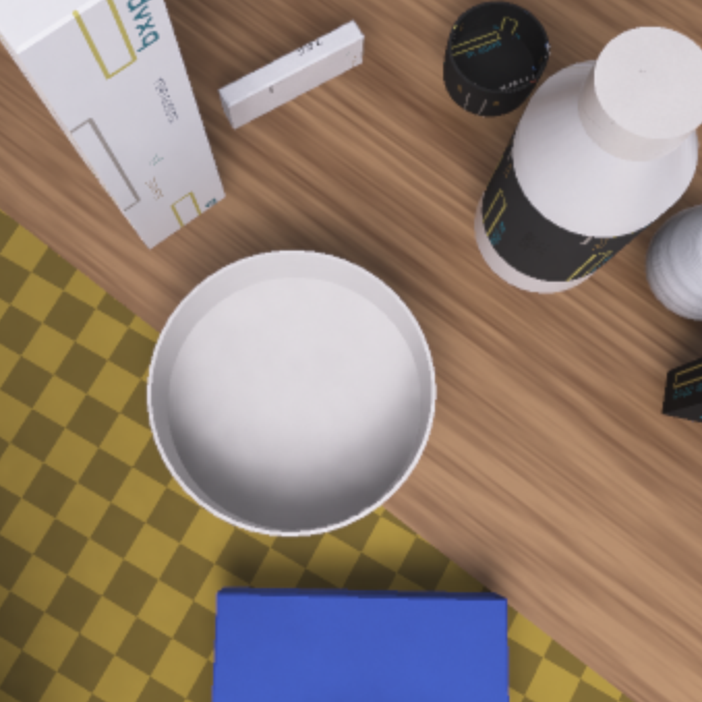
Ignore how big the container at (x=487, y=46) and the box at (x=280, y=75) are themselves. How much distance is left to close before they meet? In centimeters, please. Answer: About 3.0 cm.
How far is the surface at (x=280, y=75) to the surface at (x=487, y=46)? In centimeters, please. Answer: About 8.2 cm.
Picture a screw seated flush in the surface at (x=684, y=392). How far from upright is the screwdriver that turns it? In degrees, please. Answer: About 90 deg.
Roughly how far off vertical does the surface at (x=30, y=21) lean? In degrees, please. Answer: About 90 deg.
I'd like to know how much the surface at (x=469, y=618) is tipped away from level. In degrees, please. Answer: About 0 deg.
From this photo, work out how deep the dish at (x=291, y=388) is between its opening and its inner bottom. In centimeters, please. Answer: About 2.8 cm.
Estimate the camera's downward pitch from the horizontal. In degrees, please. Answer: About 79 deg.
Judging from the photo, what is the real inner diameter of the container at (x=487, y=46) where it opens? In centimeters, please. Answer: About 3.5 cm.
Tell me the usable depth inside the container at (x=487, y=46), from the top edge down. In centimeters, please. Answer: About 1.5 cm.
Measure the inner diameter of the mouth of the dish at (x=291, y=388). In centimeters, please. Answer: About 9.0 cm.
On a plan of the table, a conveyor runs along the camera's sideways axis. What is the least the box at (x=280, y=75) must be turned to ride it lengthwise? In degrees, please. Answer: About 30 deg.
